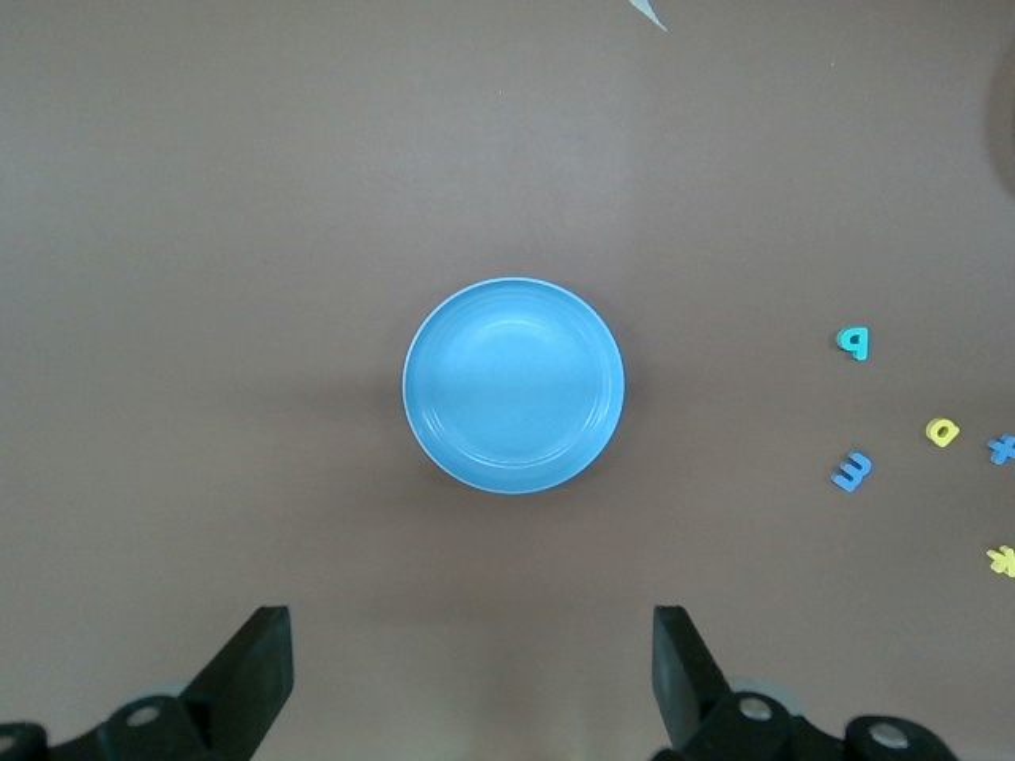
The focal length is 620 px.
- The blue plate near [513, 379] — how wide is it in reality? In mm, please. Roughly is fine. Number only.
= 196
